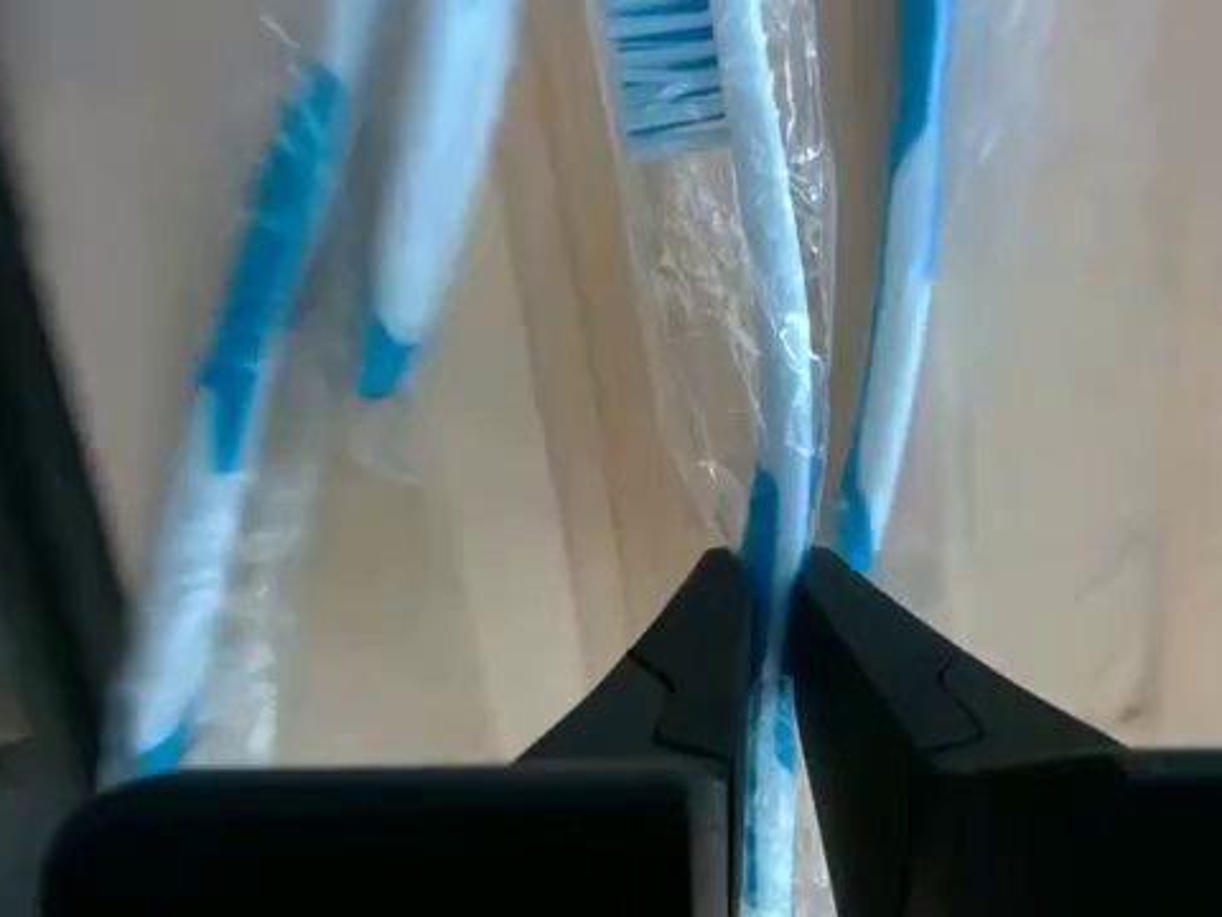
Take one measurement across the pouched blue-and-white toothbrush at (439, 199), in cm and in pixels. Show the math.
True size ~ 1.3 cm
Opposite edges: (385, 189), (473, 206)
Apparent size = sqrt((473 - 385)**2 + (206 - 189)**2) = 90 px
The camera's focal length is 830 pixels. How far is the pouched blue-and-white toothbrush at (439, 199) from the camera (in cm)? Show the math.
Distance = focal length * true size / apparent size = 830 * 1.3 / 90 = 12.0 cm
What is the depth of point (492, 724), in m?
0.158
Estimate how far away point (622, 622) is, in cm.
15.6
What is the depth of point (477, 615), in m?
0.152
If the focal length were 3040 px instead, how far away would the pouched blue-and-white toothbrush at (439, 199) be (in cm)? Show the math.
Distance = focal length * true size / apparent size = 3040 * 1.3 / 90 = 43.9 cm
